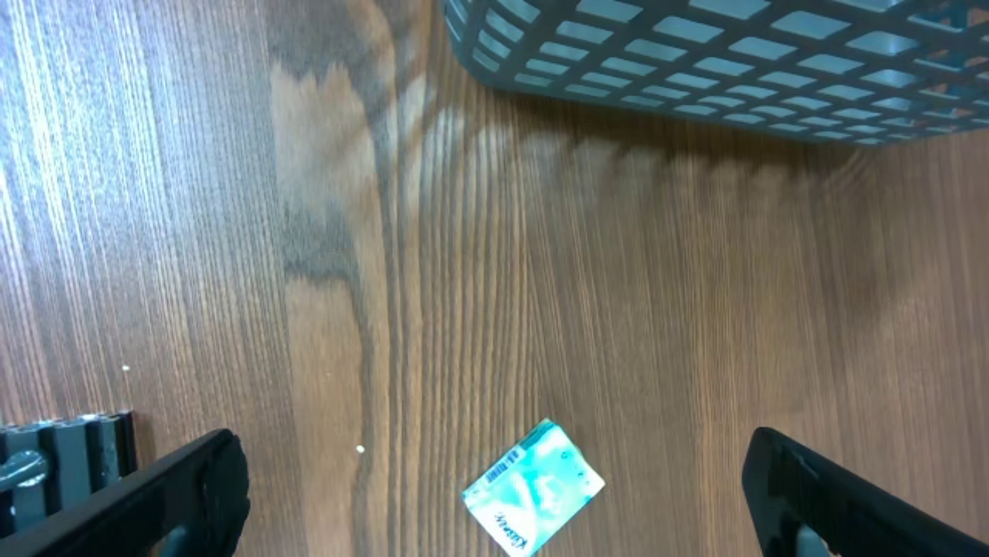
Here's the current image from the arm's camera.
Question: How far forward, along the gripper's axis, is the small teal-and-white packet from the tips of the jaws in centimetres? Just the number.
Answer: 14.9

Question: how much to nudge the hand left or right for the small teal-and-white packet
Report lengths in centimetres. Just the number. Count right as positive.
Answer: 2.4

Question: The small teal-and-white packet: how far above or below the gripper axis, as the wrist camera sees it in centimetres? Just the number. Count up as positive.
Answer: -17.7

